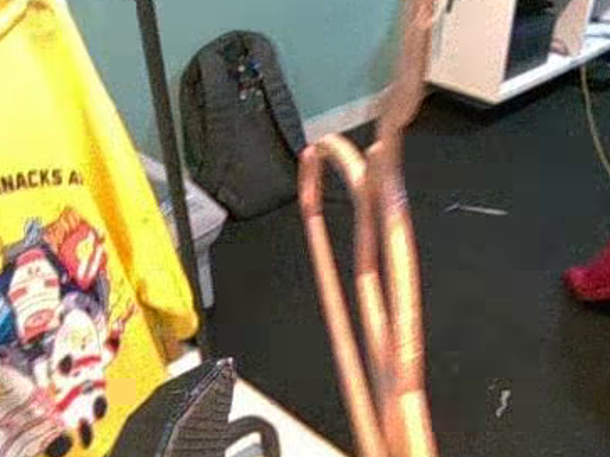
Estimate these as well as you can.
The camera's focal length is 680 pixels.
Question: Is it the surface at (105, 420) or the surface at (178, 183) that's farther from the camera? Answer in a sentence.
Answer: The surface at (178, 183) is deeper.

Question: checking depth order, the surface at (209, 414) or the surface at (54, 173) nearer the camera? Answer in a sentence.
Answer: The surface at (209, 414) is closest.

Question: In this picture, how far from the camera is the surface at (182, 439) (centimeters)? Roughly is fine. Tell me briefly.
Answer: Somewhere near 9 cm.

